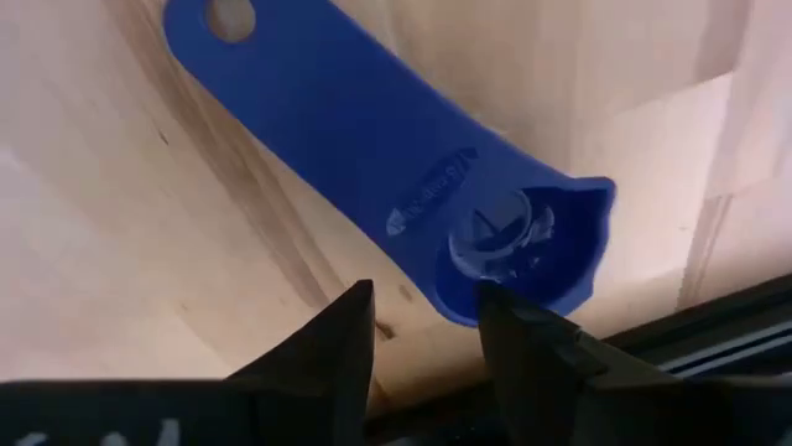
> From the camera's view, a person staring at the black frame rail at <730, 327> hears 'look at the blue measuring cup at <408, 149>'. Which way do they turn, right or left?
left
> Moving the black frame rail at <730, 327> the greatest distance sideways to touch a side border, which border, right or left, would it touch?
left
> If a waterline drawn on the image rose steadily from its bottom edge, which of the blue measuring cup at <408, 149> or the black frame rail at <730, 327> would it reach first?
the black frame rail
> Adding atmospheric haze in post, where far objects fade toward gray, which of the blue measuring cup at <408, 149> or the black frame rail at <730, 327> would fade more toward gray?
the black frame rail
